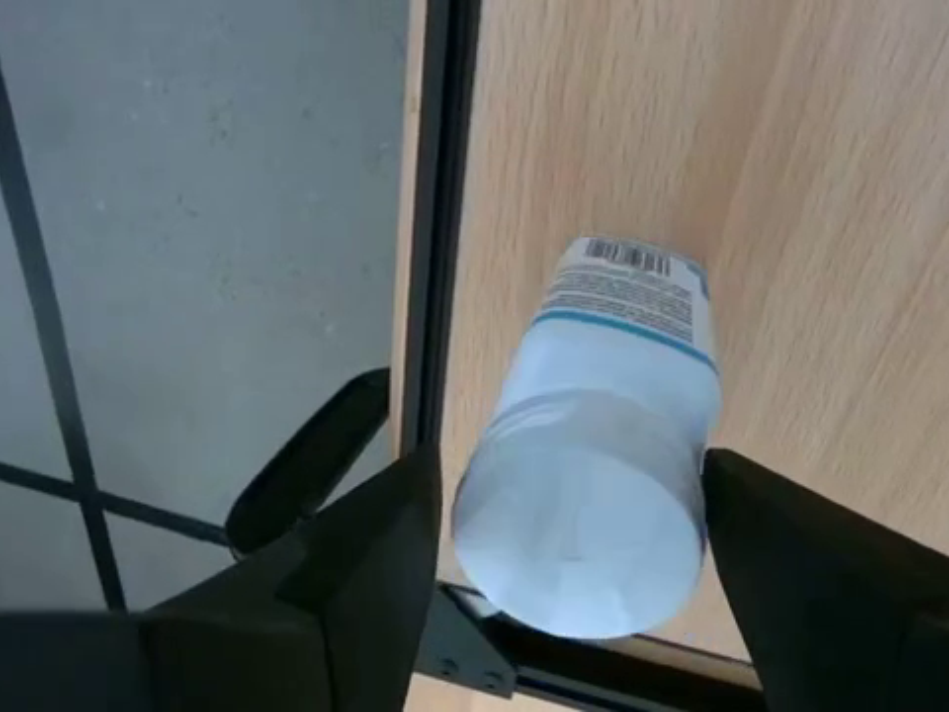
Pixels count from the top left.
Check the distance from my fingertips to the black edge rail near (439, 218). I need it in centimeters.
9.0

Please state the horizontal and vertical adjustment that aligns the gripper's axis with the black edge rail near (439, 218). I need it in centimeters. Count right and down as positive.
[-3.3, -3.3]

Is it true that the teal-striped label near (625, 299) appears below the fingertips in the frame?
no

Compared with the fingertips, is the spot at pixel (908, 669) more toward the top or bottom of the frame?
bottom

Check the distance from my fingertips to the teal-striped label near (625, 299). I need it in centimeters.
3.4

